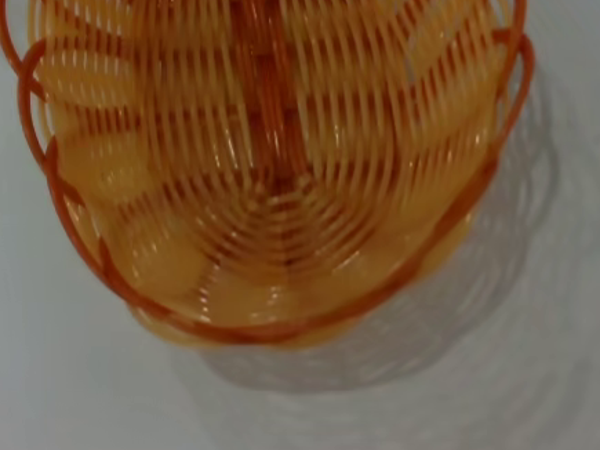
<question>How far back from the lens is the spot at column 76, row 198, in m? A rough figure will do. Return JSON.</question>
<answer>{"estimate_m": 0.20}</answer>
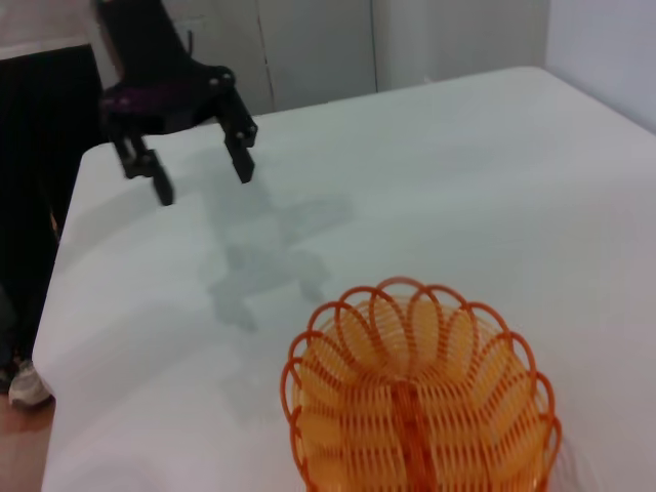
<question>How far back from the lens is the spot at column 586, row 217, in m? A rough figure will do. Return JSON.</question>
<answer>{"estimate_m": 0.52}</answer>
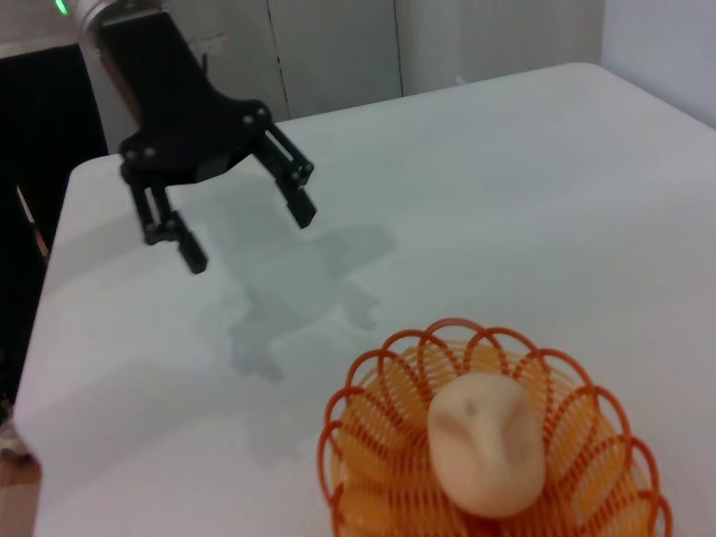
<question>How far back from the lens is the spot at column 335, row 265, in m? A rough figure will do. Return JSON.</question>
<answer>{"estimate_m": 0.51}</answer>
